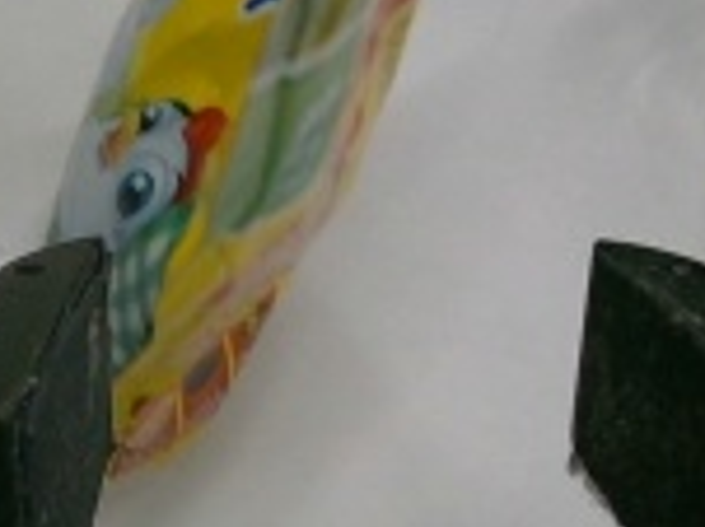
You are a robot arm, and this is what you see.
Guess how far the pouch at (287, 95) is from the lens. Answer in cm.
=> 17.8 cm.
Less than 40 cm from the camera: is that where the point at (198, 408) is?
=> Yes.
Work out how far the point at (235, 268) is from the point at (609, 76). Answer in cm.
=> 22.3 cm.
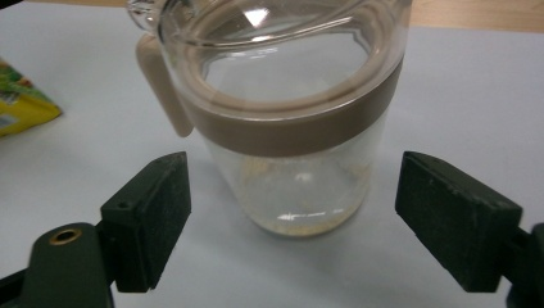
Guess how far the point at (456, 288) is from the lens. Answer in cm.
=> 12.3 cm.
Less than 6 cm from the camera: is that where the point at (391, 198) is?
=> No.
Work out how far the point at (422, 91) is from the point at (456, 288). Answer in cm.
=> 12.5 cm.
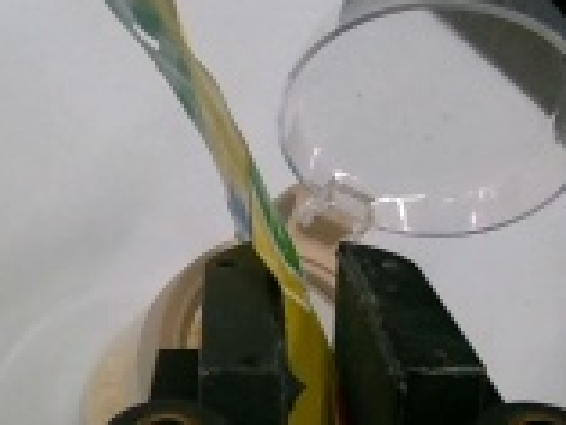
Guess how far the lid at (438, 99) is from the lens. Answer in cm.
=> 20.7 cm.
Less than 10 cm from the camera: is that where the point at (308, 217) is?
=> No.
Work out how far the point at (27, 408) is from the lid at (438, 99). Answer in cm.
=> 17.9 cm.
